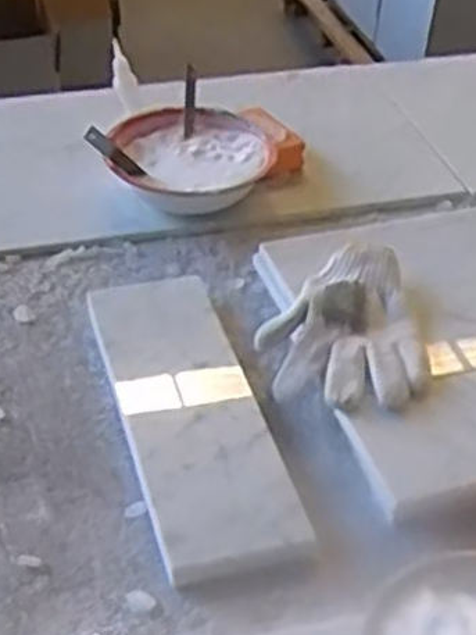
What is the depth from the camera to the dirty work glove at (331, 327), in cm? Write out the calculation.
Edge pixels: (253, 342), (424, 343)
True size across the view ≈ 13.7 cm
Apparent size = √((424 − 253)² + (343 − 342)²) = 171 px
Focal length ≈ 930 px
Distance from the camera = focal length × true size ÷ apparent size = 930 × 13.7 ÷ 171 = 74.5 cm
